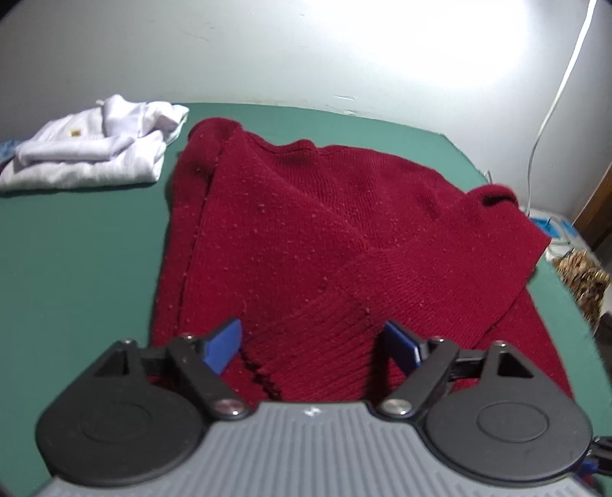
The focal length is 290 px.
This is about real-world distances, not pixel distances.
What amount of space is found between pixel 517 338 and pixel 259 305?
0.210 meters

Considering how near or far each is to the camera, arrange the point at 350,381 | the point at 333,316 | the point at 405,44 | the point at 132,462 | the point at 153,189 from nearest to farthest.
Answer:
the point at 132,462
the point at 350,381
the point at 333,316
the point at 153,189
the point at 405,44

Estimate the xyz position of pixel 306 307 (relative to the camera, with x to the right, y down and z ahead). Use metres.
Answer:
(-0.004, 0.030, 0.160)

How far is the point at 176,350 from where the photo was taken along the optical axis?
0.275 ft

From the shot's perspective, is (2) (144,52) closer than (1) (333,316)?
No

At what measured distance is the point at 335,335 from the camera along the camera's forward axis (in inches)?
6.00

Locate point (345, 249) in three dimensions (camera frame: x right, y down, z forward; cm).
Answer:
(2.1, -0.4, 18.9)

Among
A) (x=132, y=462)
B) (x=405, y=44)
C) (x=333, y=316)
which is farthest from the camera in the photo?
(x=405, y=44)

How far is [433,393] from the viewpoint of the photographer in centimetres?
6.8

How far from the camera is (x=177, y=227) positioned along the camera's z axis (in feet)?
0.638

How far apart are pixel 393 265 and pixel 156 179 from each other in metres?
0.238

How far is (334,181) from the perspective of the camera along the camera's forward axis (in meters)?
0.293

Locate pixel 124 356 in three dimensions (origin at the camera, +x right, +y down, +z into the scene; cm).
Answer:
(-6.3, 3.4, 7.6)

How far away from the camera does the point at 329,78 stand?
447mm

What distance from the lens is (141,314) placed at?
15.8cm

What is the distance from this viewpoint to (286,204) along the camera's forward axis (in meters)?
0.209

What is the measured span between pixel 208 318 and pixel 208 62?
46.0 centimetres

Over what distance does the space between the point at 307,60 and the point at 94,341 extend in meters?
0.502

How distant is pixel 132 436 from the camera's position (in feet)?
0.142

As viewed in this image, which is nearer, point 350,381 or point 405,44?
point 350,381

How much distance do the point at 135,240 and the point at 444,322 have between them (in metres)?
0.244

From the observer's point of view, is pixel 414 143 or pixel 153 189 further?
pixel 414 143

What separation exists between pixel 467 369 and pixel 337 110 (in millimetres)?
518
